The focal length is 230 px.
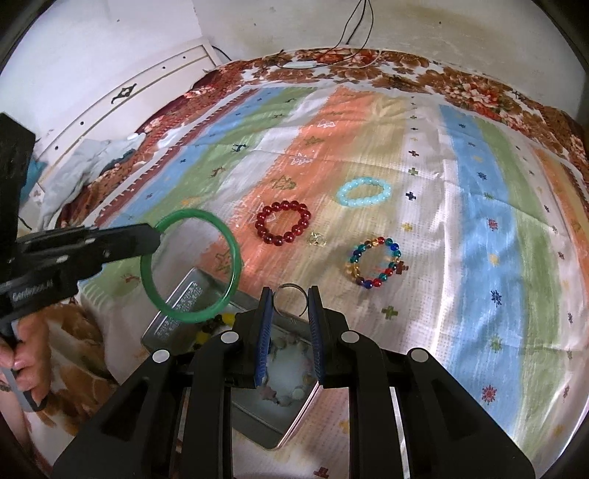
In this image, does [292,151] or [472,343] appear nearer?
[472,343]

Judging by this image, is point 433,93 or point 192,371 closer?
point 192,371

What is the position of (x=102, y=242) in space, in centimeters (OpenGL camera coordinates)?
(-10.9, -0.1, -9.5)

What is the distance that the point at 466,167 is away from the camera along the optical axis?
0.304 meters

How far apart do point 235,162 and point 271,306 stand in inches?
14.07

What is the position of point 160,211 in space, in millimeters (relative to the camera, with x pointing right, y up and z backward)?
(-238, 54, -353)

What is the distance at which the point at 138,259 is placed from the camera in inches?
11.62

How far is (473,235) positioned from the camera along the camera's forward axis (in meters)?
0.235

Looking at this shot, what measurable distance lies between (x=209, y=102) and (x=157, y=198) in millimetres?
539

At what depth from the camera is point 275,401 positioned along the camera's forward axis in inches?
6.60

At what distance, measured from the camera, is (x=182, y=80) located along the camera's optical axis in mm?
827

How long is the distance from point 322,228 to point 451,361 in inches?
8.52

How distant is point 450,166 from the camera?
0.308m

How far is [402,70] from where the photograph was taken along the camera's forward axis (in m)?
0.603

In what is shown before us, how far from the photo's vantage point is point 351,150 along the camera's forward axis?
0.371 m

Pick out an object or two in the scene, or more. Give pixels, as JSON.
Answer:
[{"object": "small metal ring", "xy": [290, 295]}, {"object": "green bangle", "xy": [191, 265]}]

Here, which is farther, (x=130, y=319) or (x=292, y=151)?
(x=292, y=151)

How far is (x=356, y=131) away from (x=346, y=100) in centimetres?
18.6
